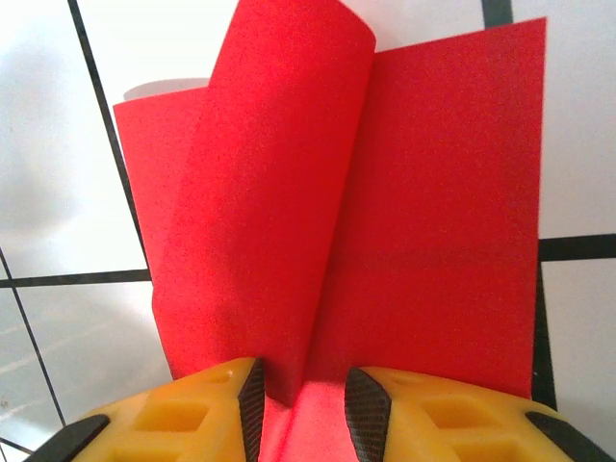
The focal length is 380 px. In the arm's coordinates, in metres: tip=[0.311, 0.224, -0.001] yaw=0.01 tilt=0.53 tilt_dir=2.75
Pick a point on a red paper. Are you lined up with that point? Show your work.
Red paper: at (238, 164)
Where the gripper would land: (316, 375)
Offset right in the picture ≈ -0.010 m
Offset up in the picture ≈ 0.052 m
Picture right, in the arm's axes = (cos(yaw), sin(yaw)) = (cos(0.01), sin(0.01)) = (1.000, 0.010)
Picture up, in the arm's axes = (-sin(yaw), cos(yaw)) = (-0.010, 1.000)
Move = offset right * picture right + offset up * picture up = -0.010 * (1.000, 0.010) + 0.052 * (-0.010, 1.000) = (-0.011, 0.052) m
Target = tip + move = (0.311, 0.224) + (-0.011, 0.052) = (0.300, 0.276) m
Distance to move = sqrt((-0.011)^2 + 0.052^2) = 0.053 m
Lined up (within 0.02 m)? 0.053 >= 0.02, so no
